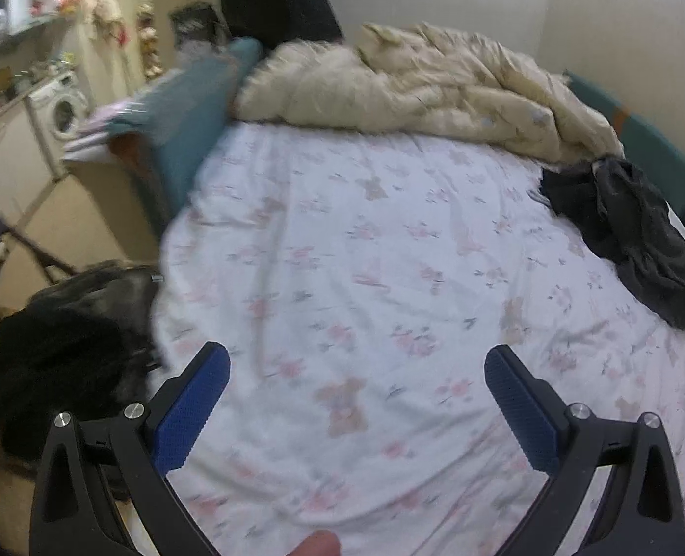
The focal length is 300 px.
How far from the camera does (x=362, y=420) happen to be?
290 millimetres

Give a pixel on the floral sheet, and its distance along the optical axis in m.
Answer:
(354,263), 0.421 m

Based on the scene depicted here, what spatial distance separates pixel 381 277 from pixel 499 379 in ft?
1.047

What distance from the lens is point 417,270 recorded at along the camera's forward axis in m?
0.418

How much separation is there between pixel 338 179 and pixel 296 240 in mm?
173

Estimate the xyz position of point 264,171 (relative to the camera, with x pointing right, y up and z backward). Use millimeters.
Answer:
(-150, 199, -534)

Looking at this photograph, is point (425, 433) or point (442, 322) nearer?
point (425, 433)

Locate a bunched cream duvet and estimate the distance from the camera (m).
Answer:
(428, 76), 0.656 m

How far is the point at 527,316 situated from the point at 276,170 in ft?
1.631

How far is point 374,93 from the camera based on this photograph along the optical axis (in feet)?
1.976

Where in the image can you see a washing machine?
[62, 110]

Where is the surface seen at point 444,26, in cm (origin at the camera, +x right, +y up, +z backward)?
(48.9, 122.0, -103.0)

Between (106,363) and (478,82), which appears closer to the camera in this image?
(106,363)

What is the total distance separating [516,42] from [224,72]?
1.505 metres

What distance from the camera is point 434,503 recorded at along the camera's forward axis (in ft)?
0.752

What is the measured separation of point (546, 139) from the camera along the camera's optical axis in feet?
1.916

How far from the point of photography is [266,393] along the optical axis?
11.89 inches

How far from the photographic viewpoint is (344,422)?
28.8 cm

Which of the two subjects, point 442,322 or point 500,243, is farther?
point 500,243

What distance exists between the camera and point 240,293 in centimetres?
37.8
